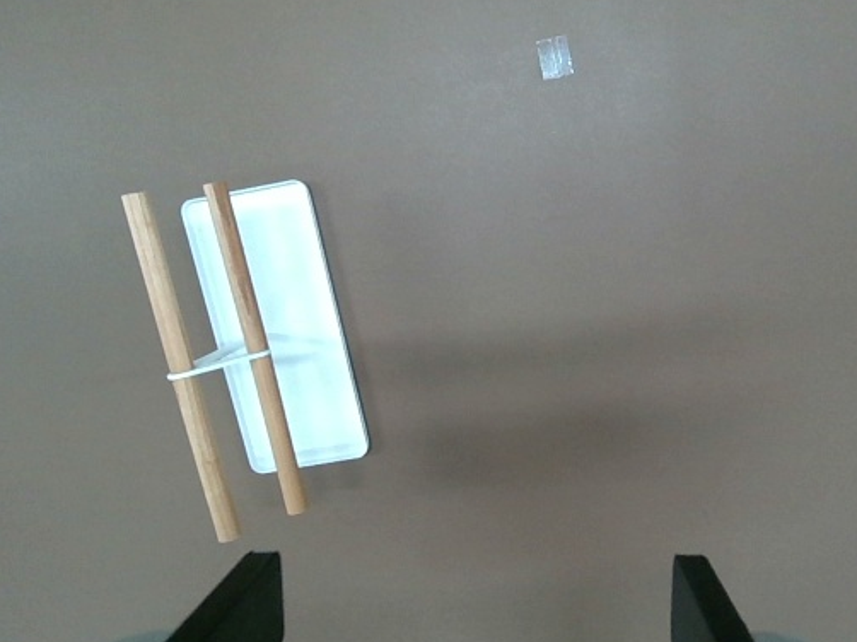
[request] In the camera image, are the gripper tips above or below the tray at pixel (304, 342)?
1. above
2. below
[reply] 2
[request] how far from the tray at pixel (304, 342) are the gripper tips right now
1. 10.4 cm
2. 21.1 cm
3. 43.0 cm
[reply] 3
